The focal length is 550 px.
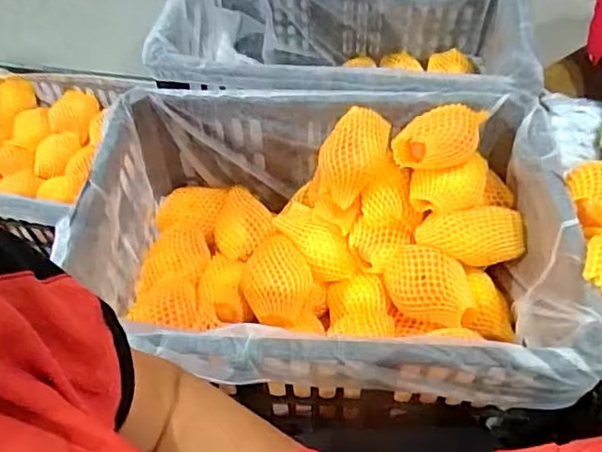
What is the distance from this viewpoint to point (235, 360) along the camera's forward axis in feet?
1.524

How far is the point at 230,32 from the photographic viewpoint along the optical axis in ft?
3.487

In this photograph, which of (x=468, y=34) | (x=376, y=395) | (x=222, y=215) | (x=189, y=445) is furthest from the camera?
(x=468, y=34)

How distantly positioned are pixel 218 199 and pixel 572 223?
45.8 cm

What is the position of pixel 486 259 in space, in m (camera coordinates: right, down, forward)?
(0.220, 0.040, 0.657)

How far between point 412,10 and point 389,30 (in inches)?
2.66

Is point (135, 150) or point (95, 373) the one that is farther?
point (135, 150)

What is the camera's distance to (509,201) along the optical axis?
2.269 ft

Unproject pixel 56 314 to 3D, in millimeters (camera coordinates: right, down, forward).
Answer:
(-117, 43, 265)

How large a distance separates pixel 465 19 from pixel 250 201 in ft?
1.903

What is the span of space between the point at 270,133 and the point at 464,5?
20.59 inches

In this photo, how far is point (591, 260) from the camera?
495 mm

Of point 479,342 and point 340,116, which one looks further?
point 340,116

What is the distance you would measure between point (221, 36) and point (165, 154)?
37.2 centimetres

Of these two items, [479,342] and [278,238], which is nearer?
[479,342]

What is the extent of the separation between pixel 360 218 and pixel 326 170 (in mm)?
73

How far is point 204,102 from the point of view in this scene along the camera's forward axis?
0.694 m

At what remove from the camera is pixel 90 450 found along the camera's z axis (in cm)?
27.5

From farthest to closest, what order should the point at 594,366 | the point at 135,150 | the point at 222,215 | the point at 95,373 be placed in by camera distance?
1. the point at 222,215
2. the point at 135,150
3. the point at 594,366
4. the point at 95,373

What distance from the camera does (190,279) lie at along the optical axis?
2.321ft

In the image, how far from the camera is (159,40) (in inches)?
30.65

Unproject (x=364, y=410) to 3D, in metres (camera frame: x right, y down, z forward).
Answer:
(0.066, 0.191, 0.575)

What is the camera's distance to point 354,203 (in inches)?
27.34
